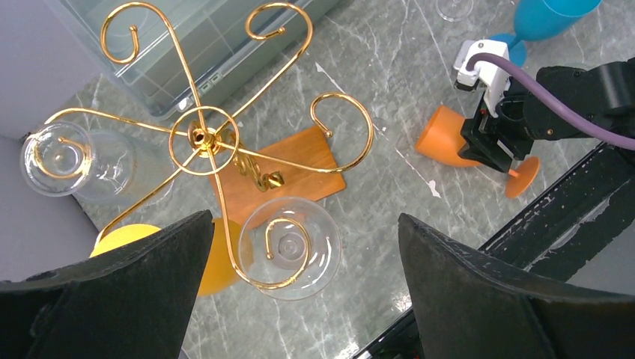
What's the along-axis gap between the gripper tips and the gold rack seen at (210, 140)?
approximately 0.105 meters
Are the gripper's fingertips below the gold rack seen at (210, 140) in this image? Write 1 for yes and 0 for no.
1
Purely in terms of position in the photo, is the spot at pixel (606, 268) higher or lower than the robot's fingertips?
lower
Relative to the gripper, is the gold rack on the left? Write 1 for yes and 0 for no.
1
